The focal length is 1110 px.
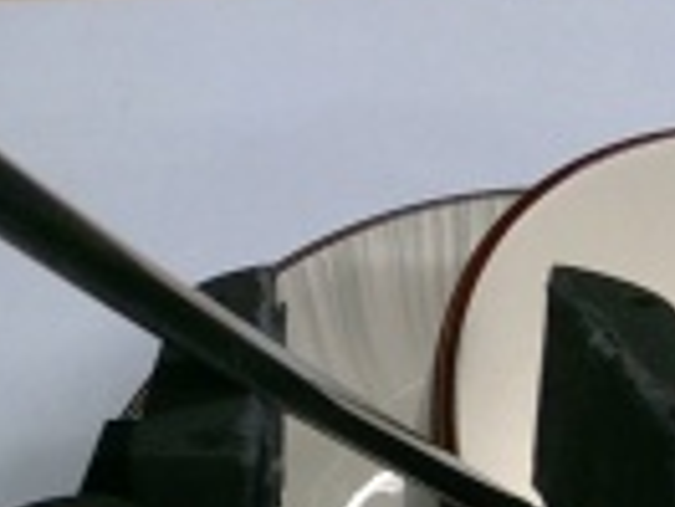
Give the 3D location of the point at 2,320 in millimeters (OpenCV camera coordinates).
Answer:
(-59, 12, 193)

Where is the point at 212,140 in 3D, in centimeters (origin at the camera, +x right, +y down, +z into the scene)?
(-2.7, -2.4, 23.5)

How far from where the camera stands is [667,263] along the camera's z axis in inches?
5.59

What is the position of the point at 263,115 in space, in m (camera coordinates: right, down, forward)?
(-0.016, -0.030, 0.243)

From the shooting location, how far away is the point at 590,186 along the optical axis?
0.13 m

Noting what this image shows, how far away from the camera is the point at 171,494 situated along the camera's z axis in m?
0.07

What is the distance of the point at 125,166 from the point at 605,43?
0.433 ft

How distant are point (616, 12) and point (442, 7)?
0.05m

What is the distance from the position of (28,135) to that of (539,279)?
0.14m

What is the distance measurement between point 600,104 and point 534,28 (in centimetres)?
3.1

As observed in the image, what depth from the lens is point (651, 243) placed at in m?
0.14

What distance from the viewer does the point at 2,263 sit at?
202 millimetres

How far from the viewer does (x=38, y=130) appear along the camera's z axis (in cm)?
22.7

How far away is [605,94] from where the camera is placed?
26.9 centimetres

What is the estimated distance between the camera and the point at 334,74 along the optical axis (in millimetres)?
257

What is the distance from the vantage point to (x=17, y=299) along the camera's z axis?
0.645 ft

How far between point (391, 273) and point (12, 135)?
9.3 cm
